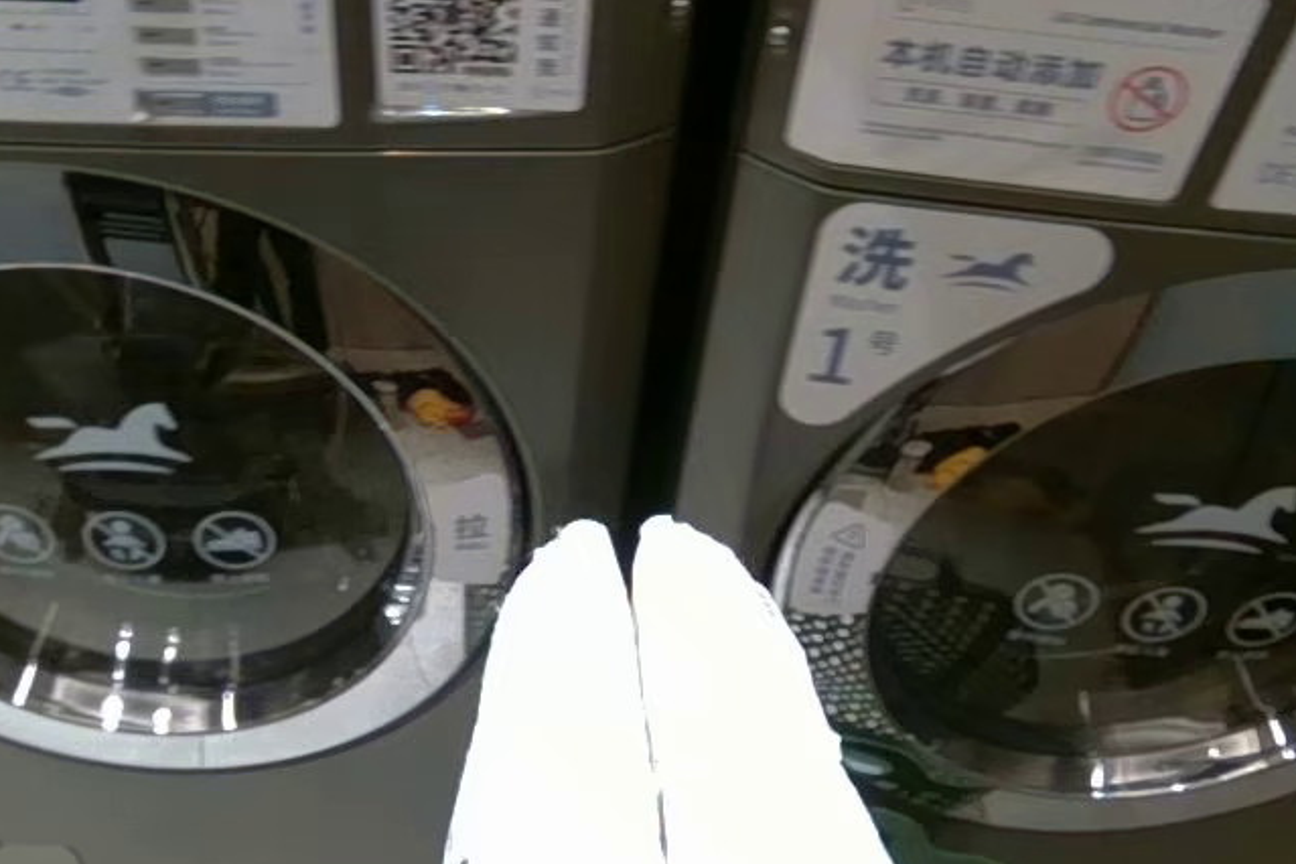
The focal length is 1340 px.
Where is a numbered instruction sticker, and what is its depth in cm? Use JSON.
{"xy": [1013, 78], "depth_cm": 61.4}
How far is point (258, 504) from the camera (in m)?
0.890
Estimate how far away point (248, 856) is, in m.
1.228
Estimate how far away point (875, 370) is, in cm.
75.3
